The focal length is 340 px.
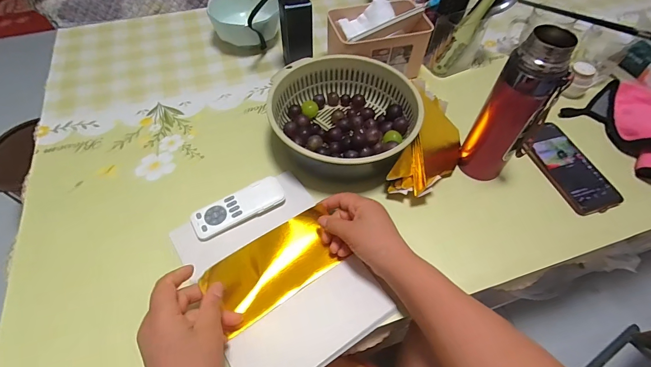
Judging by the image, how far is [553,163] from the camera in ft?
1.725

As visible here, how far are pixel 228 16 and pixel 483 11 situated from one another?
0.470 meters

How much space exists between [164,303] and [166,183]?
0.798 feet

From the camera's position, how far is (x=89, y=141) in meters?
0.560

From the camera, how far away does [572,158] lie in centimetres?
53.1

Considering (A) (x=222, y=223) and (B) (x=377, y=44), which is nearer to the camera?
(A) (x=222, y=223)

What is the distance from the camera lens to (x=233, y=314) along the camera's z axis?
0.377 metres

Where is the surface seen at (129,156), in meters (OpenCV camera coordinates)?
(-0.310, -0.043, 0.541)

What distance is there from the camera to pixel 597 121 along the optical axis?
1.931 ft

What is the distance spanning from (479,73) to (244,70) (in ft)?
1.552

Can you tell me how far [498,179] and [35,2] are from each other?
1.385 m

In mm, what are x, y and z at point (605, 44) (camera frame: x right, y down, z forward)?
(519, -258, 634)

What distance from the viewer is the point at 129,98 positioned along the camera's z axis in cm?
61.7

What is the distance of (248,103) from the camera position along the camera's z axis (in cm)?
61.6

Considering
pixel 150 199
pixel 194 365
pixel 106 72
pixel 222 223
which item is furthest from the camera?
pixel 106 72

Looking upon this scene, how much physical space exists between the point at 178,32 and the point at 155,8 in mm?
526

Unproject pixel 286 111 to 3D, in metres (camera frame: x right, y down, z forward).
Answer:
(-0.064, -0.119, 0.568)

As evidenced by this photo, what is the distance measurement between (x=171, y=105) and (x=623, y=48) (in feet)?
2.656

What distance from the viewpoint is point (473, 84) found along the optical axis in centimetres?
71.3

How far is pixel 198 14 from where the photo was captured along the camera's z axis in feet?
2.590

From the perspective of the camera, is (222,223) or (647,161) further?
(647,161)

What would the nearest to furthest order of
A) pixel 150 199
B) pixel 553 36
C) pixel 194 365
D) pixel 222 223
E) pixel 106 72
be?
pixel 194 365, pixel 553 36, pixel 222 223, pixel 150 199, pixel 106 72
